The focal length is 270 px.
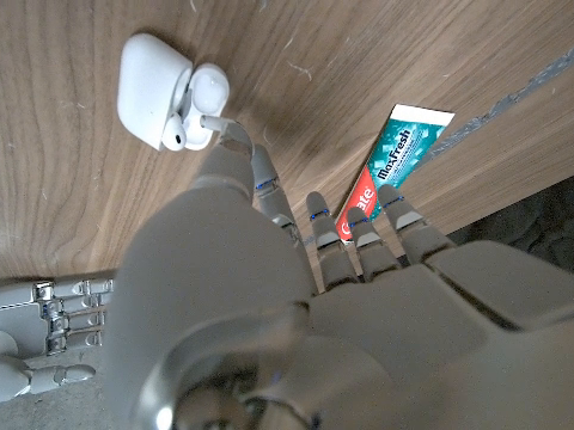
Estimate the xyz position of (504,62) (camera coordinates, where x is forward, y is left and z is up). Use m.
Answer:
(0.196, -0.158, 0.102)

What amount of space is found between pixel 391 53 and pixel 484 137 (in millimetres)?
162

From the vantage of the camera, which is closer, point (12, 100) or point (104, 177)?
point (12, 100)

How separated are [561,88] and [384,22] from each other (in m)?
0.192

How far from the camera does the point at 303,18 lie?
14.8 cm

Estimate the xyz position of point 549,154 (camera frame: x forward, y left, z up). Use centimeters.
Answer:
(31.8, -31.4, 6.6)

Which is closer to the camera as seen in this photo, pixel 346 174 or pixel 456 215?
pixel 346 174

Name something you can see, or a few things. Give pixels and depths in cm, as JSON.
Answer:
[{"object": "open white case", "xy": [148, 90], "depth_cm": 14.4}, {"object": "toothpaste tube", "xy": [385, 171], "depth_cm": 25.2}]

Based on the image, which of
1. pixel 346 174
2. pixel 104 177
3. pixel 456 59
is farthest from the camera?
pixel 346 174

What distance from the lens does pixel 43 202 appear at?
0.233 meters

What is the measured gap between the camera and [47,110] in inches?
6.54

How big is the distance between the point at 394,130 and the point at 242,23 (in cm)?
14.1

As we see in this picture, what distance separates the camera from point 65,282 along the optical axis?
33.9 centimetres

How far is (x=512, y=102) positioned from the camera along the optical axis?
0.231 metres

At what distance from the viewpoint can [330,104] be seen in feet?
0.654

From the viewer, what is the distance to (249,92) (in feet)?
0.589

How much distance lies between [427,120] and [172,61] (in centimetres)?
19.5

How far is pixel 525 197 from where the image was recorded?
1.379ft
